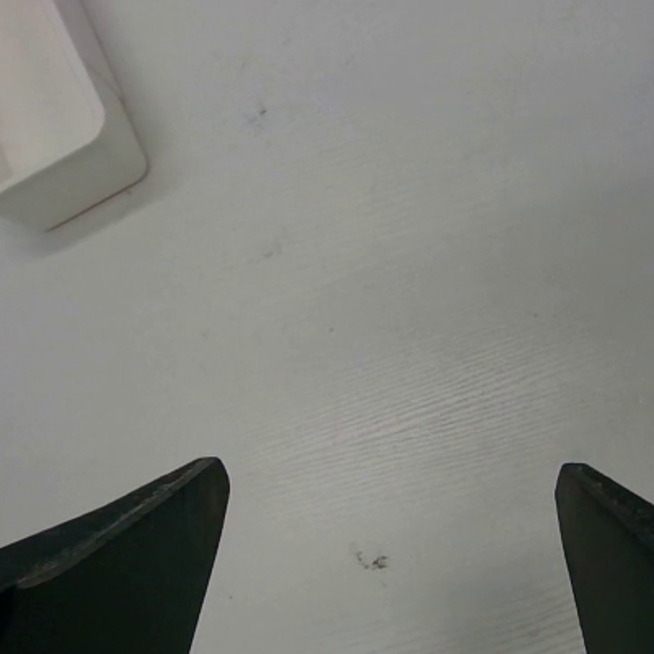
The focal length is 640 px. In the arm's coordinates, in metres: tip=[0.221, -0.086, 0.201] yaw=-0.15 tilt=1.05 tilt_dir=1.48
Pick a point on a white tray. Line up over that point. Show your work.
White tray: pixel (8, 82)
Going straight down, the gripper lands at: (446, 492)
Error right in the picture ≈ -0.280 m
Error up in the picture ≈ 0.260 m
Picture right, in the arm's axes = (cos(yaw), sin(yaw)) = (cos(-0.15), sin(-0.15)) = (0.989, -0.149)
Picture up, in the arm's axes = (-sin(yaw), cos(yaw)) = (0.149, 0.989)
Move = error right × picture right + error up × picture up = -0.280 × (0.989, -0.149) + 0.260 × (0.149, 0.989) = (-0.238, 0.299) m
Target = tip + move = (0.221, -0.086) + (-0.238, 0.299) = (-0.017, 0.213) m
Length of the move = √((-0.238)² + 0.299²) = 0.382 m
Lined up before the move (within 0.02 m)? 0.382 ≥ 0.02, so no
